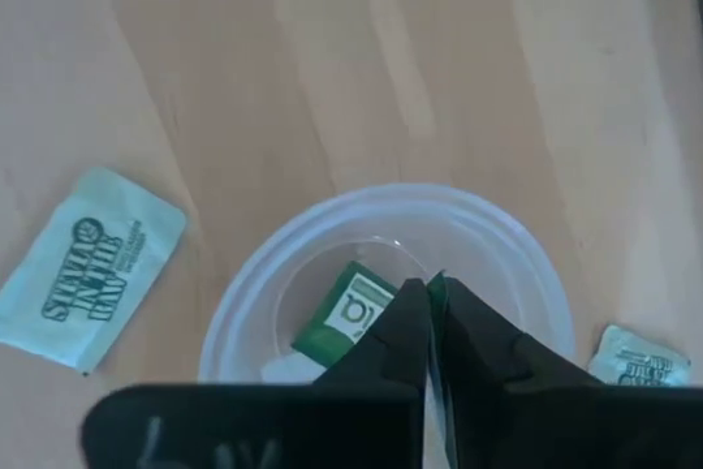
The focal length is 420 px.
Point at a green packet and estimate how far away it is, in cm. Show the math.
Position in the image: (359, 295)
Endpoints: (314, 360), (375, 274)
Size in the image = sqrt((375 - 314)^2 + (360 - 274)^2) = 105 px
Actual size ≈ 3.6 cm
Distance = focal length * actual size / size in the image = 420 * 3.6 / 105 = 14.4 cm
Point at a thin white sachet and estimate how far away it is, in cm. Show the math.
Position in the image: (59, 312)
Endpoints: (31, 352), (144, 189)
Size in the image = sqrt((144 - 31)^2 + (352 - 189)^2) = 198 px
Actual size ≈ 6.2 cm
Distance = focal length * actual size / size in the image = 420 * 6.2 / 198 = 13.2 cm
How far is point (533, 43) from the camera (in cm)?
17.4
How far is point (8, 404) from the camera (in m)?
0.132
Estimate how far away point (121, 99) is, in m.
0.134
